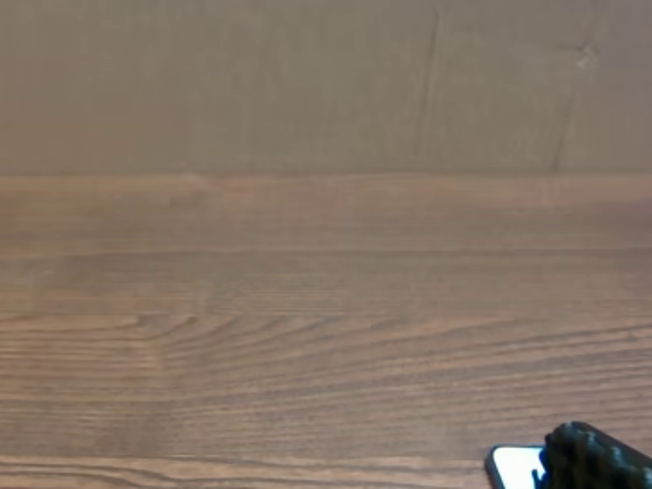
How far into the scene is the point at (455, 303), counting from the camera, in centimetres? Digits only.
42.7
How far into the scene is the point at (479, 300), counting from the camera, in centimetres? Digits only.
43.3
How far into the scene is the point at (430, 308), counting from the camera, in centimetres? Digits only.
41.8
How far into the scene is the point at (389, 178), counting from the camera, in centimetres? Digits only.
62.1
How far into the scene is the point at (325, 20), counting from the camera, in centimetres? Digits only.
55.7
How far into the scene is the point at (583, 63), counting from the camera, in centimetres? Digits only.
60.7
